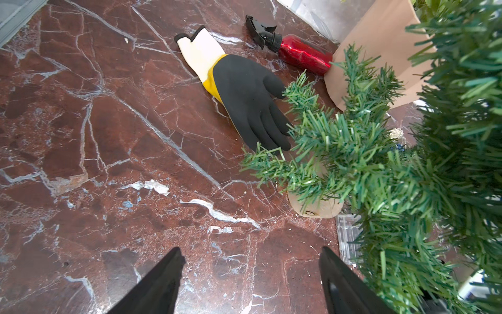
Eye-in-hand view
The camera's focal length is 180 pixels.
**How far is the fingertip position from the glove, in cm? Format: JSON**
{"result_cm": 25.7}

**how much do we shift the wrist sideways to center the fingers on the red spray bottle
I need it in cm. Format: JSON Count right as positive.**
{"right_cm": 10.0}

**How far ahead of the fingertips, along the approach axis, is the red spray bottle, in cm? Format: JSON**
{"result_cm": 34.5}

